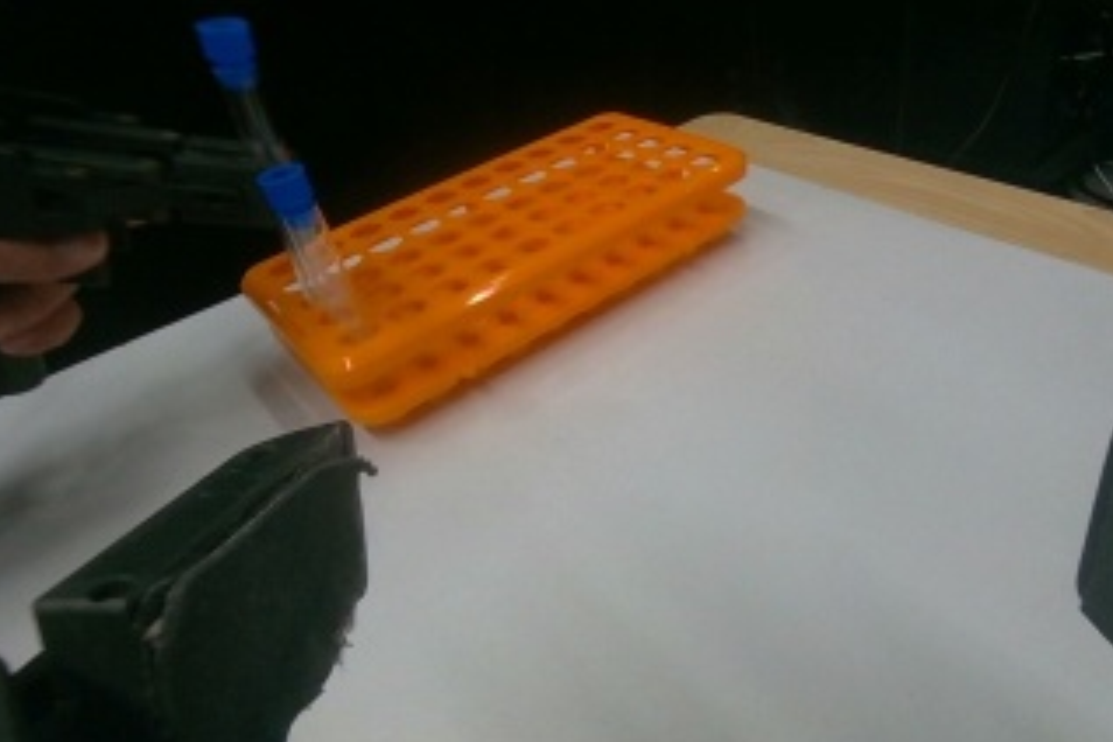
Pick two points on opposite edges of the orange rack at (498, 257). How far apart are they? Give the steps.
Real size ~ 24.1 cm
Opposite edges: (298, 355), (741, 154)
Size in pixels = sqrt((741 - 298)**2 + (355 - 154)**2) = 486 px
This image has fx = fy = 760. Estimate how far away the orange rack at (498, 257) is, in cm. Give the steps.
Depth = focal length * real size / size in pixels = 760 * 24.1 / 486 = 37.7 cm
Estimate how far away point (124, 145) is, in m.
0.283
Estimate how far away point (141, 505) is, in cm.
32.9
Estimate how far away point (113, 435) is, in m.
0.371
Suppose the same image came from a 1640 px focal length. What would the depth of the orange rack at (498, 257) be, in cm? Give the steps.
Depth = focal length * real size / size in pixels = 1640 * 24.1 / 486 = 81.3 cm
